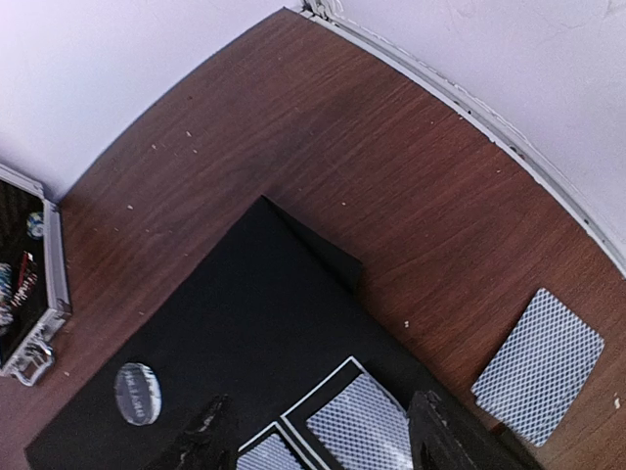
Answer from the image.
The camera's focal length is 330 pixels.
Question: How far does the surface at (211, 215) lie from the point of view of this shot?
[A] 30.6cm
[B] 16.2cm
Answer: A

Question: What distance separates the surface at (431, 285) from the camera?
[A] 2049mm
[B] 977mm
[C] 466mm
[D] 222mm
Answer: D

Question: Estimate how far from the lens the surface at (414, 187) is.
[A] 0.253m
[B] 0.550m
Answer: A

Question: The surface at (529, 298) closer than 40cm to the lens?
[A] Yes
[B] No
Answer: A

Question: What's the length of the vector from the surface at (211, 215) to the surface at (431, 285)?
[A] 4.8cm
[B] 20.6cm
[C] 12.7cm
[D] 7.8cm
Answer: B

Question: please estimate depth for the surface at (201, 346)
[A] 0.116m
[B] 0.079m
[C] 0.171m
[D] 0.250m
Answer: D

